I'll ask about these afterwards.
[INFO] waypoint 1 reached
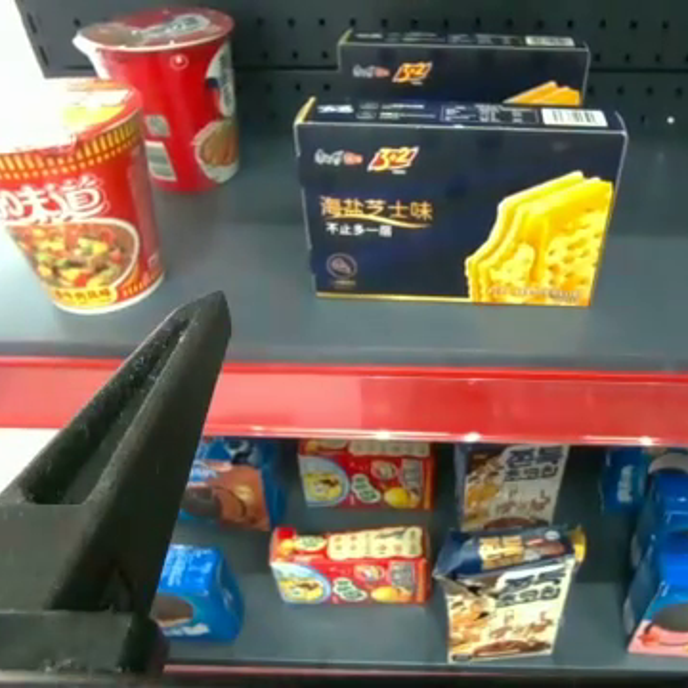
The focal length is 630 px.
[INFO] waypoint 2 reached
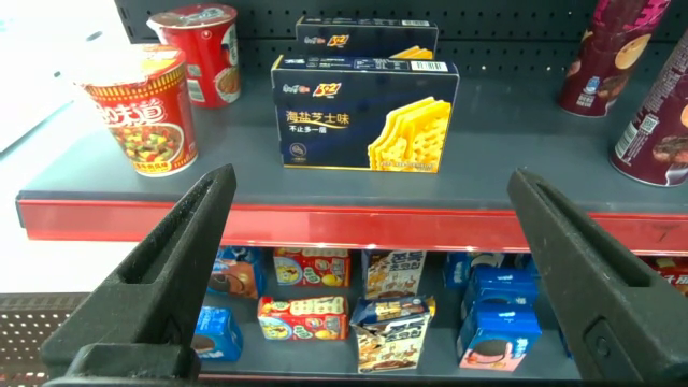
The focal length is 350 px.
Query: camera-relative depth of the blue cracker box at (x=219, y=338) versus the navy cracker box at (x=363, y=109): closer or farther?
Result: farther
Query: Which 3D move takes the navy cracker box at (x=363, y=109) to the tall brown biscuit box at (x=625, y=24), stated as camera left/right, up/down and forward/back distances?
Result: 0.286 metres right, 0.109 metres up and 0.072 metres forward
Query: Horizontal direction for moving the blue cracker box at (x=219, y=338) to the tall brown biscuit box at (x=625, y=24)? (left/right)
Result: right
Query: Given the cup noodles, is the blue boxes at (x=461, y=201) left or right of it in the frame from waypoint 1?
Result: right
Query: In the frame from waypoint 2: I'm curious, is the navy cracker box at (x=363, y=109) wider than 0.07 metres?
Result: yes
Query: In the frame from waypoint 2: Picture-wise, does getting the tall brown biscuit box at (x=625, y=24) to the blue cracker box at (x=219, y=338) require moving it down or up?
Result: down
